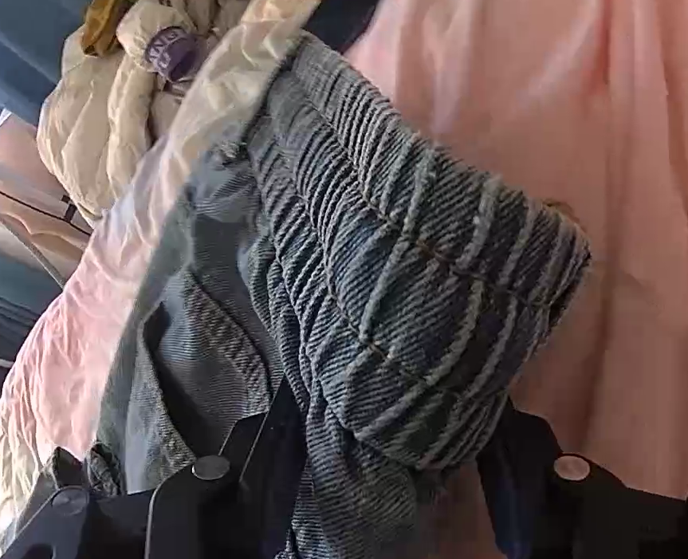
Operator: Of the two, the point at (x=646, y=135) and the point at (x=30, y=11), which one is farther back? Tell me briefly.
Robot: The point at (x=30, y=11) is farther.
Operator: In this picture, how far from the camera is the point at (x=80, y=225)? Tell me briefly.
Robot: It's roughly 49.6 in from the lens.
Operator: Which sits closer to the camera, the point at (x=543, y=130) or the point at (x=469, y=5), in this frame? Tell me briefly.
Robot: the point at (x=543, y=130)
Operator: What distance separates the point at (x=598, y=302) from the camera? Tell me briefly.
Robot: 5.3 in or so.
Operator: Compute the depth of the point at (x=598, y=96) in camera coordinates. Tell me briefly.
Robot: 5.6 in.
